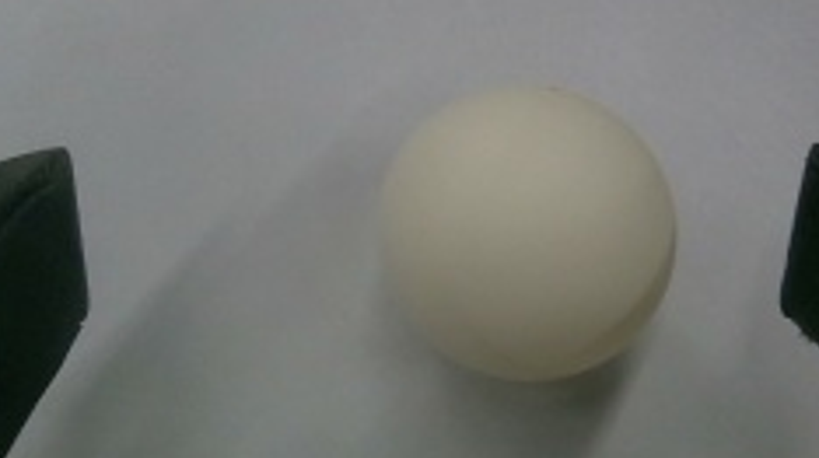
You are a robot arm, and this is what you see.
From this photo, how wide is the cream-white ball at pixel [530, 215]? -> 37 mm
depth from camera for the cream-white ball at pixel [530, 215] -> 90 mm
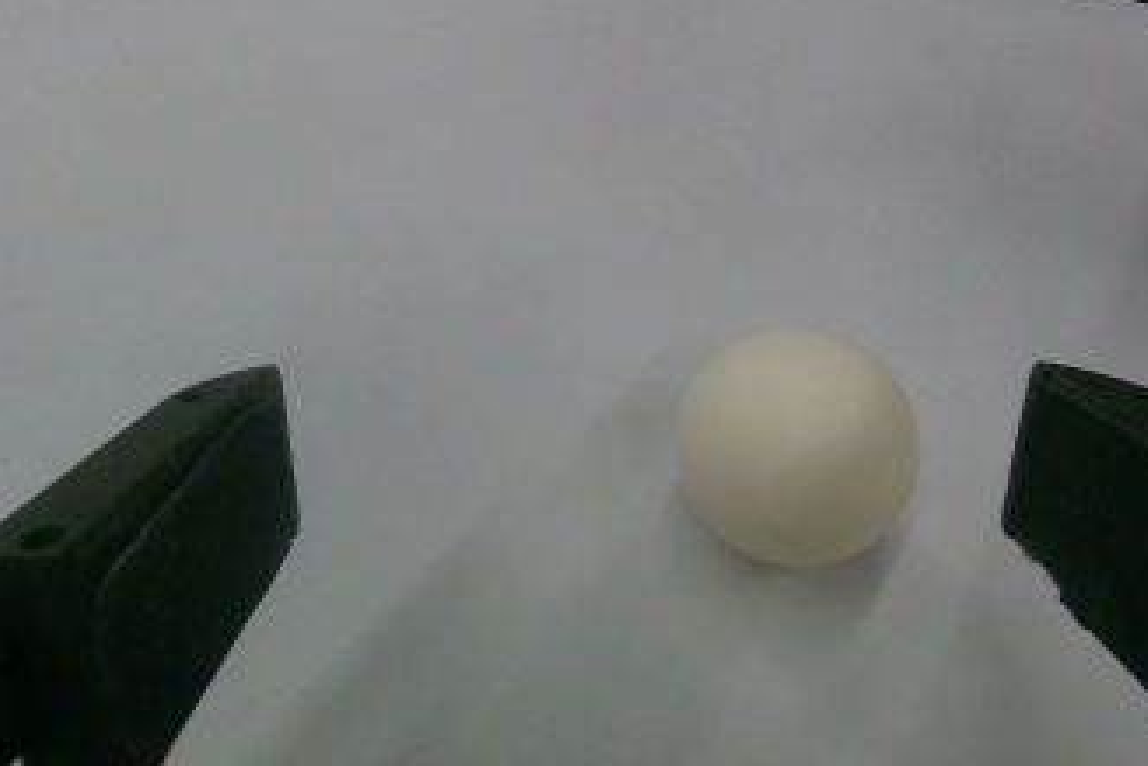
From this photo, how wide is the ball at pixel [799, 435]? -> 38 mm
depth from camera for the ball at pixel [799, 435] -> 115 mm
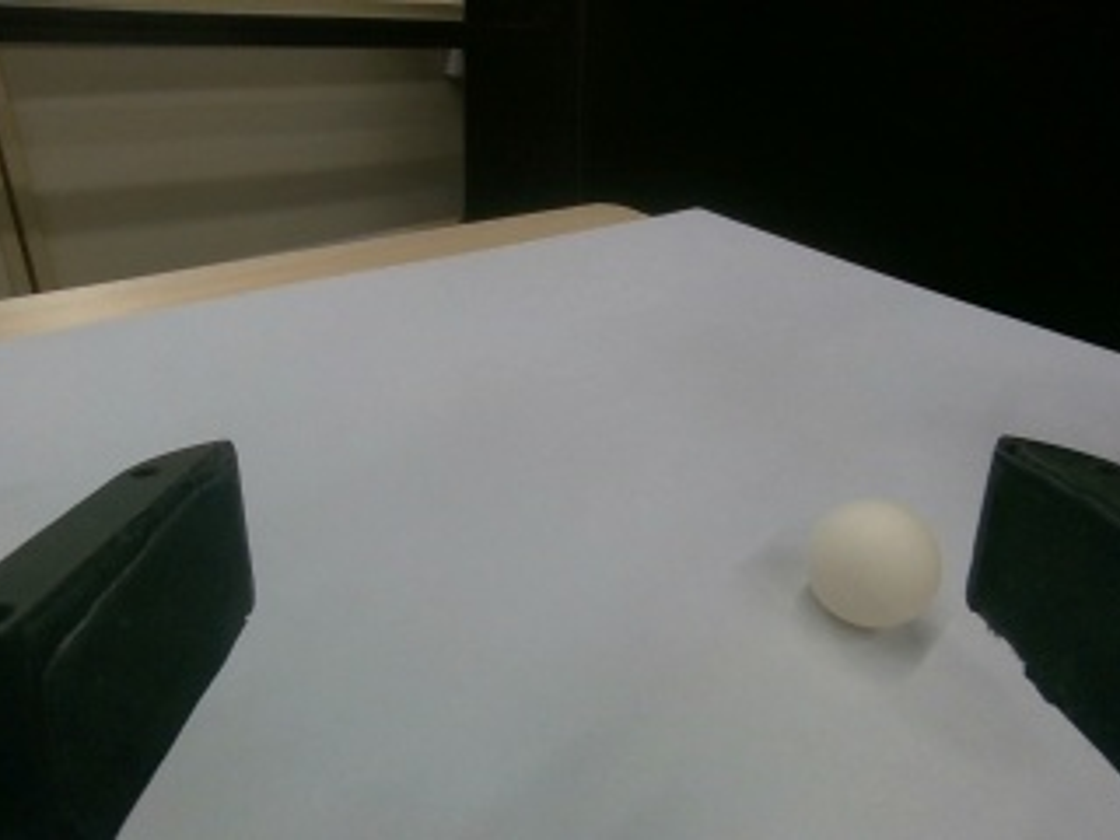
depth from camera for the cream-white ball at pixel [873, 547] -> 225 mm
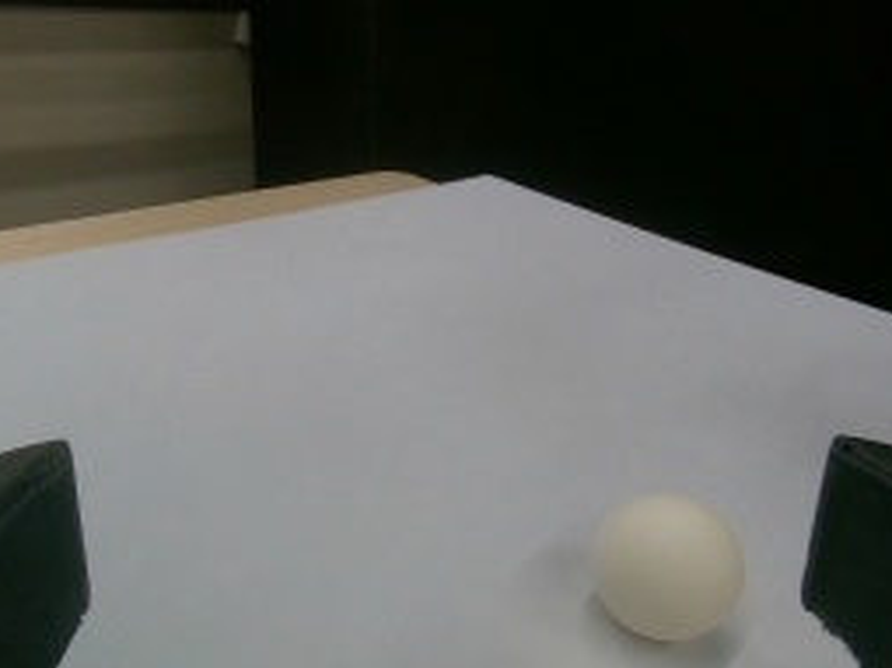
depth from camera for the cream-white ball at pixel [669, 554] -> 195 mm
